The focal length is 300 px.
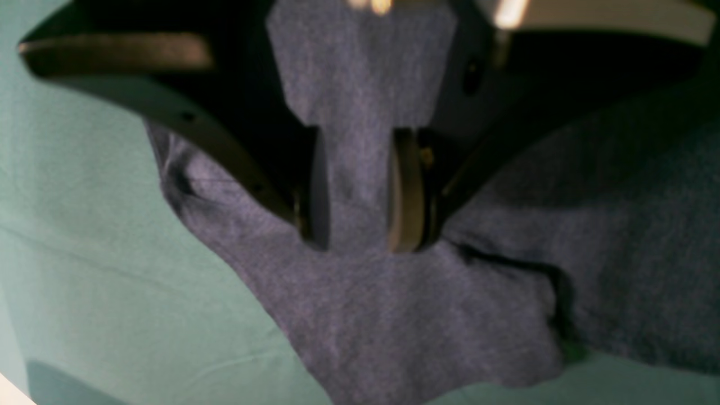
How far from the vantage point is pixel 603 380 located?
17.7cm

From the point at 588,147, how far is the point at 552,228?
44 millimetres

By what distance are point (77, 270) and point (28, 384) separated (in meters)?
0.190

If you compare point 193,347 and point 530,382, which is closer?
point 530,382

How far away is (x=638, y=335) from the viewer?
6.50 inches

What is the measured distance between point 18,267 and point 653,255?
1.511 ft

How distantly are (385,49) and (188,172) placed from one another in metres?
0.143

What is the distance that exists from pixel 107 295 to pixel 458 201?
0.930 ft

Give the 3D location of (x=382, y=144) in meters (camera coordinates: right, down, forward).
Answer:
(0.014, -0.032, 0.162)

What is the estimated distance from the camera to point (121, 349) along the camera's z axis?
0.813 ft

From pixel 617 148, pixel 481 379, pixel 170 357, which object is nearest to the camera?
pixel 617 148

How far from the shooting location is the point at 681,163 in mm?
143

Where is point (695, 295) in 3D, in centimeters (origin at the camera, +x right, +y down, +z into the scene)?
(18.0, 4.9, 15.5)

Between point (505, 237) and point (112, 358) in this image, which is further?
point (112, 358)

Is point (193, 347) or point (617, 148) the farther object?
point (193, 347)

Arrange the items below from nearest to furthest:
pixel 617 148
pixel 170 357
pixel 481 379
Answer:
1. pixel 617 148
2. pixel 481 379
3. pixel 170 357

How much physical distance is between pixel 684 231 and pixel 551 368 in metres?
0.097

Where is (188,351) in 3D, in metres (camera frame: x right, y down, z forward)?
(-0.130, 0.115, 0.234)

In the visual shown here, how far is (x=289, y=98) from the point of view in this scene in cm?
16.6

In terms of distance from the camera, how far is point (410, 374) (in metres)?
0.199

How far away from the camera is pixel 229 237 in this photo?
193 millimetres

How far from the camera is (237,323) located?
0.719ft

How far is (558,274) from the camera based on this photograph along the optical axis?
166 mm
